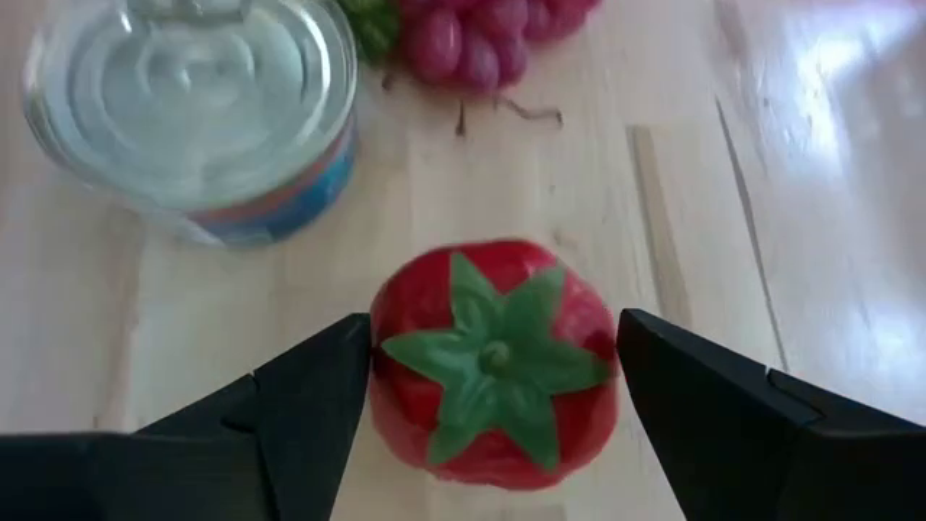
Prompt: distance from camera to the tin can in centimetres? Just the number.
Response: 13.1

Prompt: Please tell me the depth of the red toy tomato as seen from the camera. (in centimetres) Just the number.
Response: 9.9

Prompt: Would the red toy tomato make it through a 2.4 centimetres-wide passage? Answer yes or no.
Response: No

